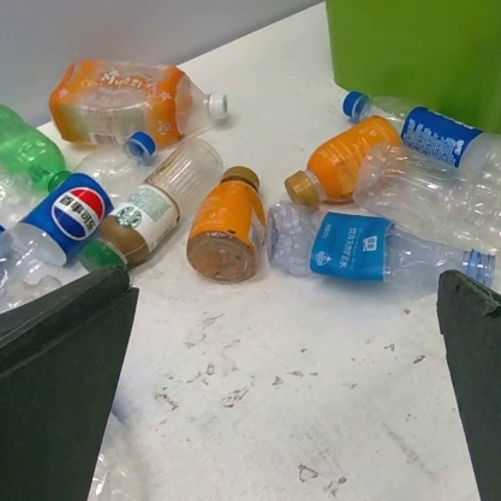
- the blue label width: 6 cm
